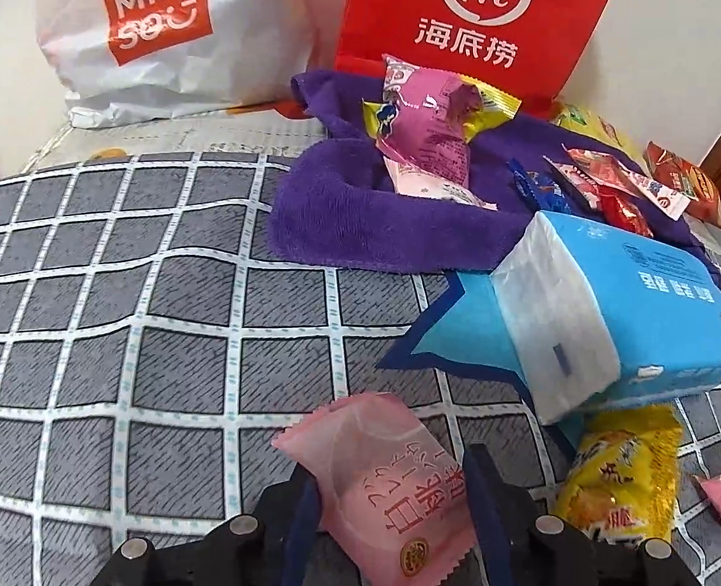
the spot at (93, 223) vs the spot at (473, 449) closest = The spot at (473, 449)
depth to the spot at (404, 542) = 9.1 cm
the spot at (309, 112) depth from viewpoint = 22.7 cm
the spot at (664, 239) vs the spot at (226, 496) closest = The spot at (226, 496)
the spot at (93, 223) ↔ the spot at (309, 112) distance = 14.8 cm
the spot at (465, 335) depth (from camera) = 17.1 cm
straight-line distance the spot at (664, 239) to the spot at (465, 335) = 26.6 cm
